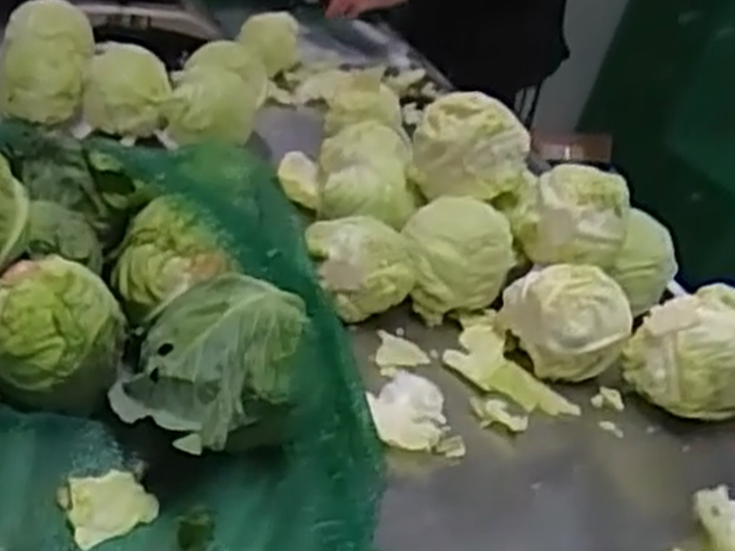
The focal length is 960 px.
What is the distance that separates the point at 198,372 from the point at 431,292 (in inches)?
14.90

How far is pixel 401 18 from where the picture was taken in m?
1.703

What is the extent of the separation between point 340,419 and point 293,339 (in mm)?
76

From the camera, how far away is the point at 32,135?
0.985 metres

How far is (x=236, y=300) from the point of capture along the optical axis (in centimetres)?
79.9

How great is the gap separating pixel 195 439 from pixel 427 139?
19.60 inches

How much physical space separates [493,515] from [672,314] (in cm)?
29.3

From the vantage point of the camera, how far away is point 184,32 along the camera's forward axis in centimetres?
164.2

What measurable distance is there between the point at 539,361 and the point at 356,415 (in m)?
0.301

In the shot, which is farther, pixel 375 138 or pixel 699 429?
pixel 375 138

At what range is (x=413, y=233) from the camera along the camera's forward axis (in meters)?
1.063

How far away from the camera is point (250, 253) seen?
903 mm

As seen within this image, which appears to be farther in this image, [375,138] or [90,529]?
[375,138]

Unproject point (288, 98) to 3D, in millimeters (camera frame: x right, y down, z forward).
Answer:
(-137, -289, 1620)

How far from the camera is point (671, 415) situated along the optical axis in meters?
1.023

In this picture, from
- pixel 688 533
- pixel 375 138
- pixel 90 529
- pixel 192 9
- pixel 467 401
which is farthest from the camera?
pixel 192 9

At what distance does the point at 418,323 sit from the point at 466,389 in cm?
13.9

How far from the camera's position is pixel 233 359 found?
74.3 centimetres

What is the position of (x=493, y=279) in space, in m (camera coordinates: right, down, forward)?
(0.130, 0.007, 1.072)

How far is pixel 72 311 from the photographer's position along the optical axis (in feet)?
2.584

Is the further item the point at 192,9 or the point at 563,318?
the point at 192,9

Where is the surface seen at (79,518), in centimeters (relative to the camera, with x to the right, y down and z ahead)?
(-23.3, 19.6, 73.9)

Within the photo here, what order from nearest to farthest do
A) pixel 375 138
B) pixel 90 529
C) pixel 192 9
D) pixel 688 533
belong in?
pixel 90 529 → pixel 688 533 → pixel 375 138 → pixel 192 9
